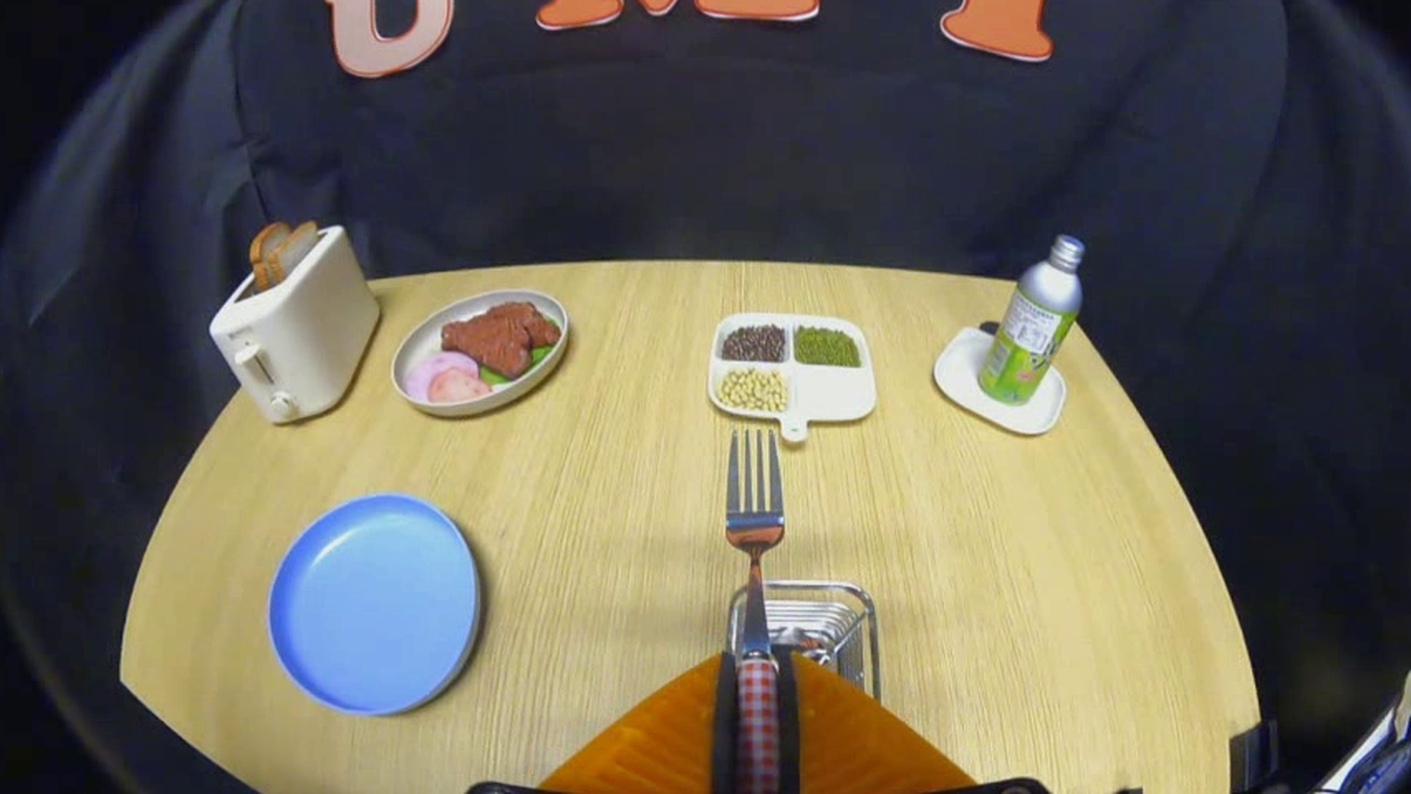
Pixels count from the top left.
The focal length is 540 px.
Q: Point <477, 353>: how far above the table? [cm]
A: It's 2.8 centimeters up.
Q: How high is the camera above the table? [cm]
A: It's 35.2 centimeters up.
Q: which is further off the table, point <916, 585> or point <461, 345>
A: It's point <461, 345>.
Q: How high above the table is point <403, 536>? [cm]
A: Its height is 1.6 centimeters.
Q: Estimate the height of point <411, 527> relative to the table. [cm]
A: It's 1.7 centimeters up.
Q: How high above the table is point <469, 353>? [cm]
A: It's 2.6 centimeters up.
